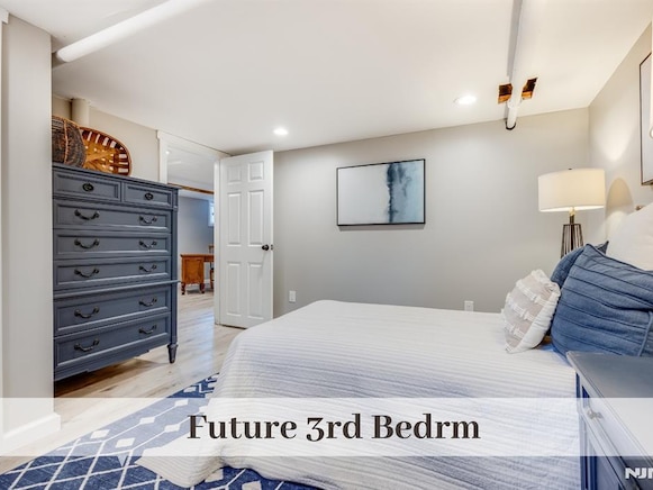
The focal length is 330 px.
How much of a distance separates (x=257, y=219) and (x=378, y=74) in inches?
89.1

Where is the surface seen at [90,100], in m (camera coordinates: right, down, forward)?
(-1.90, -1.16, 2.74)

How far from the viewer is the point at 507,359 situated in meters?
1.27

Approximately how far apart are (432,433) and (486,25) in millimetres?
2004

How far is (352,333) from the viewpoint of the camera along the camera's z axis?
5.27 feet

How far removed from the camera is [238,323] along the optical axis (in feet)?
13.7

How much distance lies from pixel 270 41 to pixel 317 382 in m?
1.87

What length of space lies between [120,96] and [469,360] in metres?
3.02

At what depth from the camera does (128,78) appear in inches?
93.6

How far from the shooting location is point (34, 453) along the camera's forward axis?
1675 mm

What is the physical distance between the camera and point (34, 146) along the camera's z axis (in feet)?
5.92

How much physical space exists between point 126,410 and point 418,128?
3.36 meters

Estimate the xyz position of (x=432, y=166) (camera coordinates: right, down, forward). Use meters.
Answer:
(1.09, -0.80, 3.41)

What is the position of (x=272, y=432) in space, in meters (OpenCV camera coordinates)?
(-0.24, 0.82, 1.48)

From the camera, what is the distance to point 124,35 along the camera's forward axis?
1.80 meters

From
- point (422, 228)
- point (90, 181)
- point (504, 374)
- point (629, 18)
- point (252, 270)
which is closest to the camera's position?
point (504, 374)

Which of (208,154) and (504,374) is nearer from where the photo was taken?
(504,374)

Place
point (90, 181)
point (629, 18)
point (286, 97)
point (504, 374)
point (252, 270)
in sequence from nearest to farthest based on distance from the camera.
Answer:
point (504, 374) < point (629, 18) < point (90, 181) < point (286, 97) < point (252, 270)

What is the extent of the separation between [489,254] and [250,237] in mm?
2666

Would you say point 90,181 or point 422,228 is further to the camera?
point 422,228

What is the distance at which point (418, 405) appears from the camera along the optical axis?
1.25 metres

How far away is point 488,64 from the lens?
7.06 ft

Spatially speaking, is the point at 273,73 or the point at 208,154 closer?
the point at 273,73
